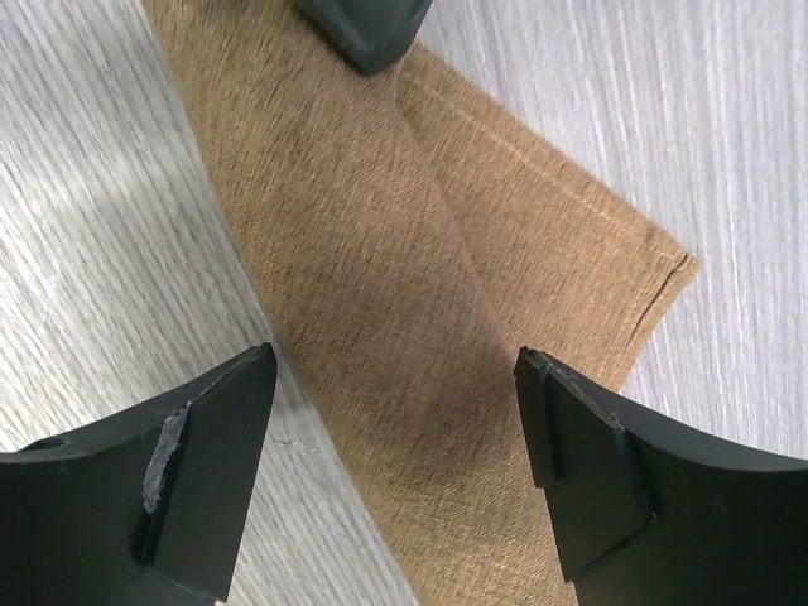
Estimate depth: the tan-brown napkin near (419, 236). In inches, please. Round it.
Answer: Around 6 in
